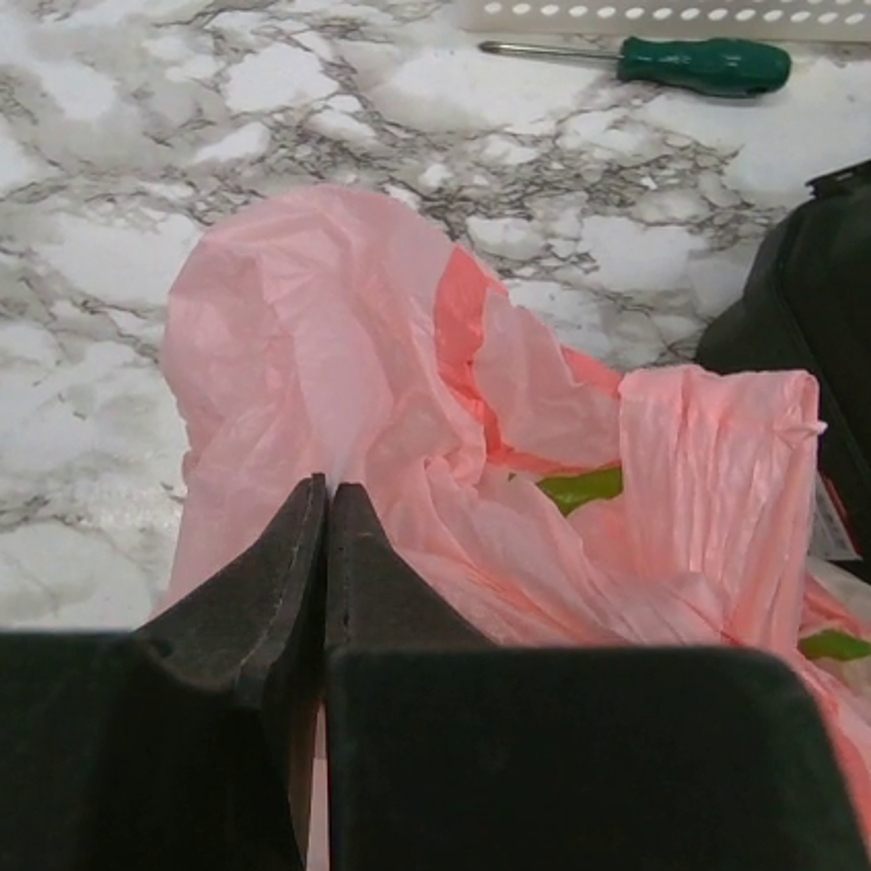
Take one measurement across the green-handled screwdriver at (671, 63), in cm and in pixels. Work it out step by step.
True size ≈ 15.8 cm
Endpoints: (482, 49), (790, 73)
Size in the image = √((790 − 482)² + (73 − 49)²) = 309 px
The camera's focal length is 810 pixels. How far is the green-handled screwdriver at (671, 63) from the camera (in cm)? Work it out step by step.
Depth = focal length × true size ÷ size in the image = 810 × 15.8 ÷ 309 = 41.4 cm
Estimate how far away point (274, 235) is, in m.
0.17
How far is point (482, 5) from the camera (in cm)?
41.0
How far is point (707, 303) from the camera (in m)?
0.41
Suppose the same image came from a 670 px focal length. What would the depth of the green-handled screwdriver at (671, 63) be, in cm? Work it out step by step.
Depth = focal length × true size ÷ size in the image = 670 × 15.8 ÷ 309 = 34.3 cm
